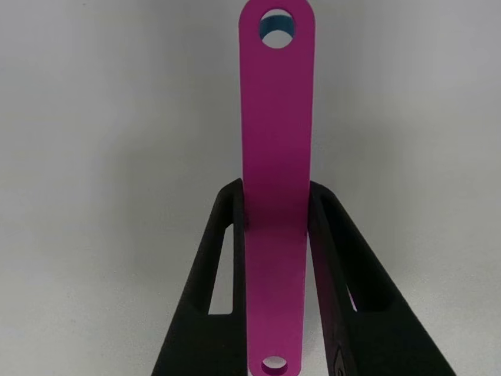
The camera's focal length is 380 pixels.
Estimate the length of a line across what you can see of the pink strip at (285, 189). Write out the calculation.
Physical size ~ 1.9 cm
Edge pixels: (244, 189), (308, 189)
Size in pixels = 308 - 244 = 64 px
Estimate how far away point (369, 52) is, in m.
0.135
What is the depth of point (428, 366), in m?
0.066
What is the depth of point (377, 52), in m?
0.134
